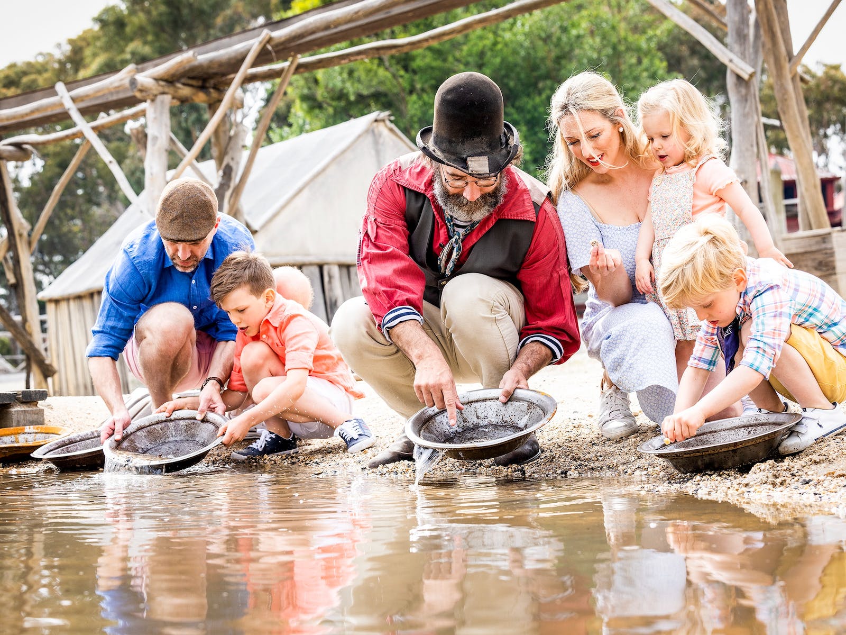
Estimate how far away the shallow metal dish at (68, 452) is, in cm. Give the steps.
Opposite edges: (32, 456), (101, 443)
True size ≈ 32.5 cm
Size in pixels = √((101 − 32)² + (456 − 443)²) = 70 px
Focal length ≈ 850 px
Depth = focal length × true size ÷ size in pixels = 850 × 32.5 ÷ 70 = 394.6 cm
